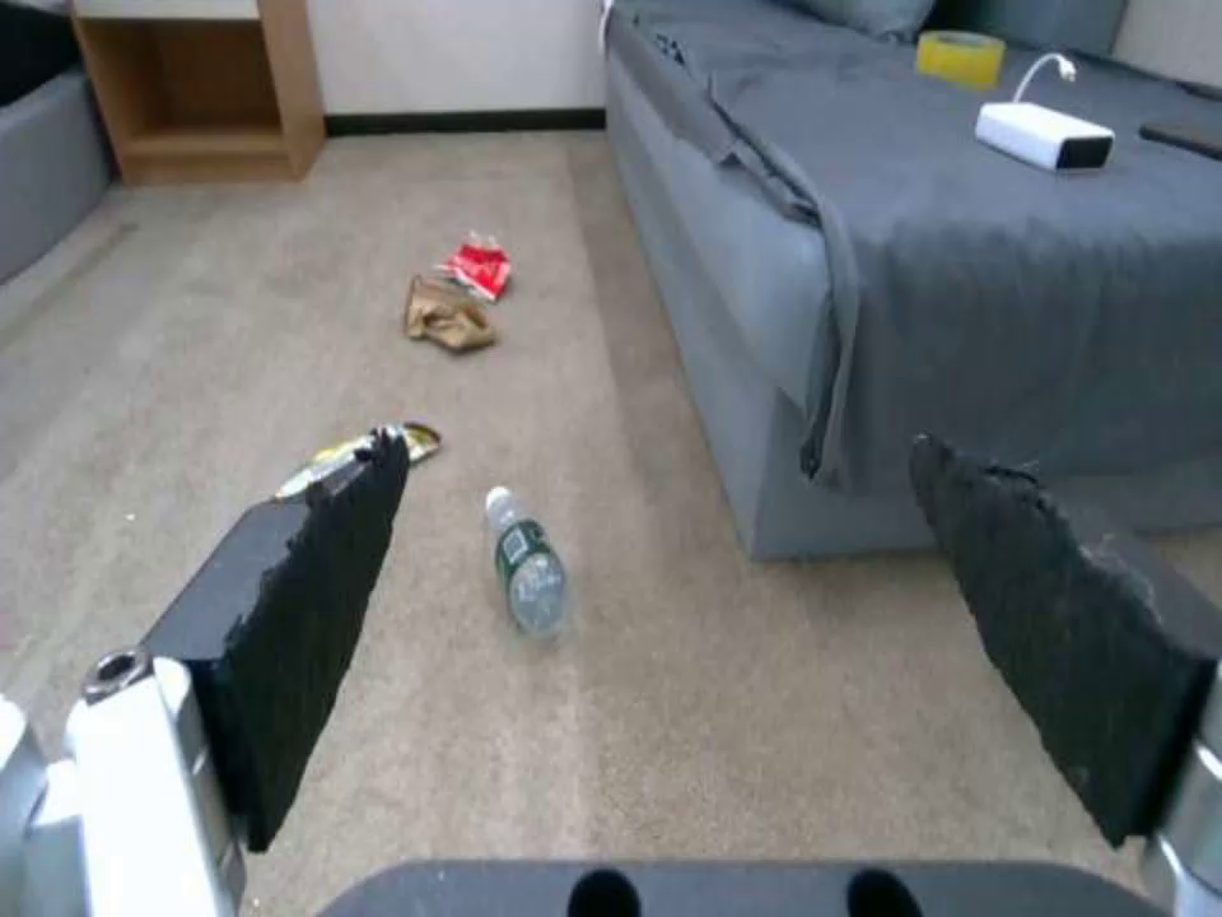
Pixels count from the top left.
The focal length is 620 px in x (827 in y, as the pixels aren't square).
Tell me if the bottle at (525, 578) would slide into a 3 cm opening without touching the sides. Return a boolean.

false

